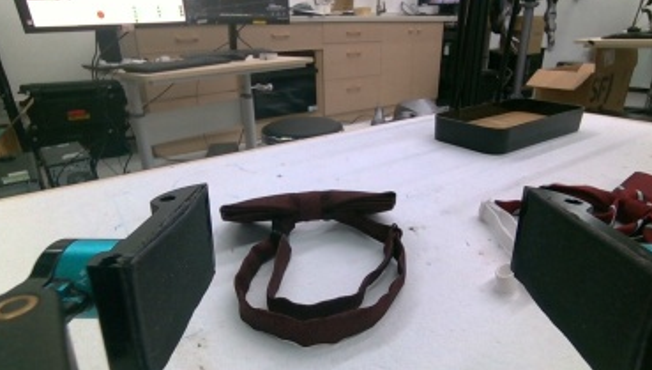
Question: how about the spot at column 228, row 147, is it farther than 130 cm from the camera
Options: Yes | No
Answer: Yes

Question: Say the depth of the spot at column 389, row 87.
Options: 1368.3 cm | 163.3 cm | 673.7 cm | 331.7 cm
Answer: 331.7 cm

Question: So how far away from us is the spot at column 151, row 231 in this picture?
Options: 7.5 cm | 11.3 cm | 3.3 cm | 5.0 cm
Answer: 7.5 cm

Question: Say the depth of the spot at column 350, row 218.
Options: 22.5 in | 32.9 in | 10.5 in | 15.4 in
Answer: 10.5 in

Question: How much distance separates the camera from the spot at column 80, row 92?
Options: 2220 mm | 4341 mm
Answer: 2220 mm

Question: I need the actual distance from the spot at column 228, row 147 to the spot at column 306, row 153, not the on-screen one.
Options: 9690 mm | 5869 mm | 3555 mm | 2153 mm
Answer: 2153 mm

